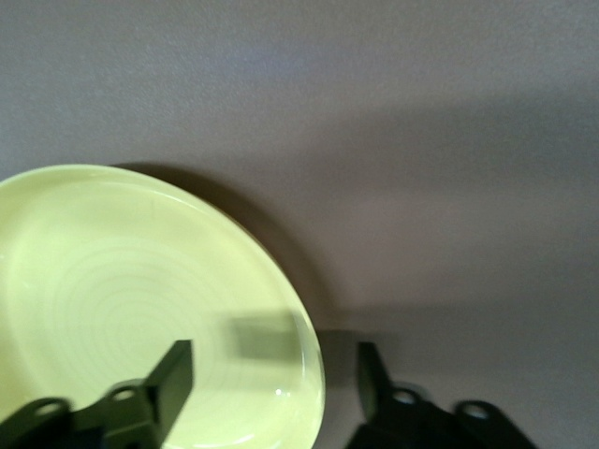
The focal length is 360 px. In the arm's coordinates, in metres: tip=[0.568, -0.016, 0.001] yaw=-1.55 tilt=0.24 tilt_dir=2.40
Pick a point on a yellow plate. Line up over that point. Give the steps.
Yellow plate: pixel (122, 266)
Where the gripper would land: (278, 356)
Gap right in the image ≈ -0.072 m
Gap up in the image ≈ 0.041 m
Image right, in the arm's axes = (cos(yaw), sin(yaw)) = (cos(-1.55), sin(-1.55)) = (0.021, -1.000)
Image up, in the arm's axes = (-sin(yaw), cos(yaw)) = (1.000, 0.021)
Move = gap right · image right + gap up · image up = -0.072 · (0.021, -1.000) + 0.041 · (1.000, 0.021) = (0.039, 0.073) m
Goal = tip + move = (0.568, -0.016) + (0.039, 0.073) = (0.607, 0.057) m
Length of the move = √(0.039² + 0.073²) = 0.083 m
Already lined up (within 0.02 m)? 0.083 ≥ 0.02, so no
